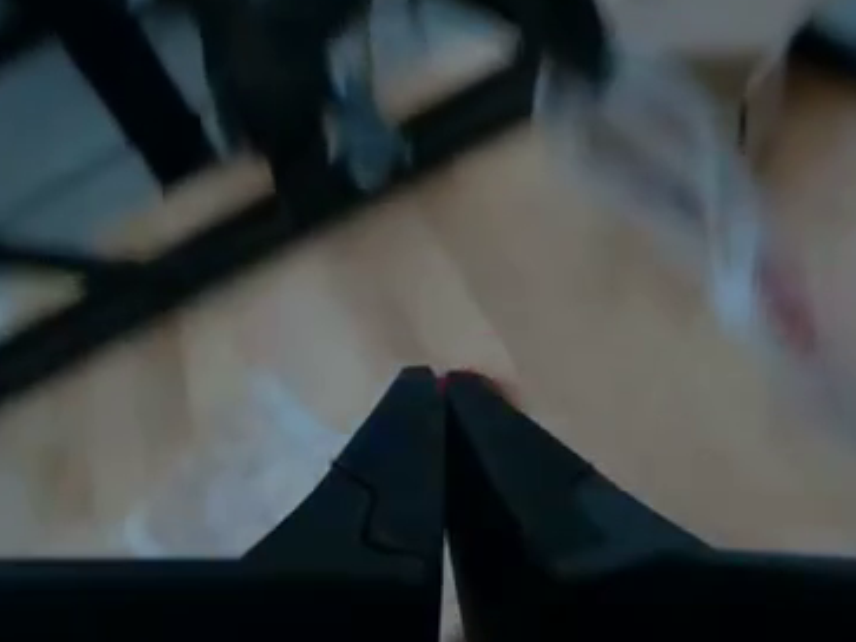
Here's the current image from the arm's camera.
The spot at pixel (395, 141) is 19 mm above the table.
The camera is 381 mm above the table.
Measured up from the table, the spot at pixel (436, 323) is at 0 mm.
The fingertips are 294 mm off the table.
